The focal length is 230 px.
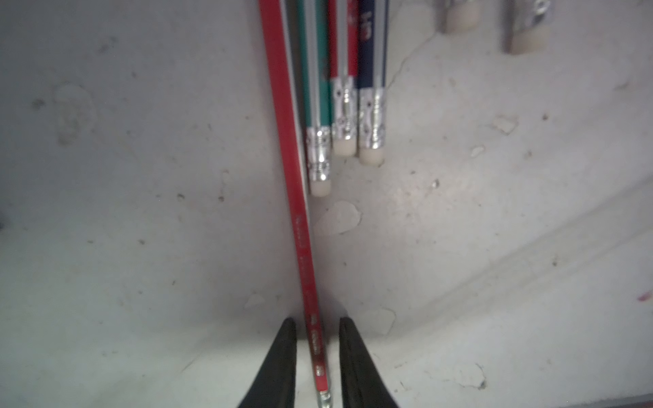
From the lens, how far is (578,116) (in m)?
0.068

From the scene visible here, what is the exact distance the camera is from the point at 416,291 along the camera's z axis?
91 millimetres

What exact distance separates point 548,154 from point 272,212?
90 mm

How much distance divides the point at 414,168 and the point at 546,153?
1.62 inches

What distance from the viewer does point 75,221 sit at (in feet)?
0.261

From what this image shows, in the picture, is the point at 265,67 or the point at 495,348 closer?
the point at 265,67

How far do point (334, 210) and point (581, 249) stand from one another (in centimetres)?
9.3

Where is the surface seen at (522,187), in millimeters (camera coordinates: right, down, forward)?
(67, -4, 76)

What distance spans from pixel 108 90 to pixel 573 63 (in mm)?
130

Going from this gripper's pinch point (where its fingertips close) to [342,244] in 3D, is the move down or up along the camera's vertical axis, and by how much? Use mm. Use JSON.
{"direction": "up", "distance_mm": 36}

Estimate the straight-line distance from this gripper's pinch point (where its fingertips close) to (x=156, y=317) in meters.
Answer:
0.069

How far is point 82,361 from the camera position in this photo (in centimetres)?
10.5

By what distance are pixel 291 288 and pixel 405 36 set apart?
3.37 inches

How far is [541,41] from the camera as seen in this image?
58 mm

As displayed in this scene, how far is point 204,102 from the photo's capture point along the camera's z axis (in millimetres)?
66

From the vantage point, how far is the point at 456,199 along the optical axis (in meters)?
0.077

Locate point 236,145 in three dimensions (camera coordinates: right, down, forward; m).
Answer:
(-0.026, -0.016, 0.071)

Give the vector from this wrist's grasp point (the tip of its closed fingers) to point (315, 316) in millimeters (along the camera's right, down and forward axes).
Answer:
(-2, -8, -5)

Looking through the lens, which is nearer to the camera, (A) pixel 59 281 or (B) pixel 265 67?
(B) pixel 265 67

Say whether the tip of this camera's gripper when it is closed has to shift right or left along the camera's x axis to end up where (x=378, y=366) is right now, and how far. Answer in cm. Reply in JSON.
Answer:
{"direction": "right", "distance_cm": 2.6}

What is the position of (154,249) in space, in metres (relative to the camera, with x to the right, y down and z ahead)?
(-0.061, 0.017, 0.084)

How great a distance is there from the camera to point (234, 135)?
7.0 centimetres

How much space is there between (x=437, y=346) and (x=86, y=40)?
15.7cm

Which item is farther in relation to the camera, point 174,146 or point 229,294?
point 229,294

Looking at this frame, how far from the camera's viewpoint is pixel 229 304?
0.305 ft
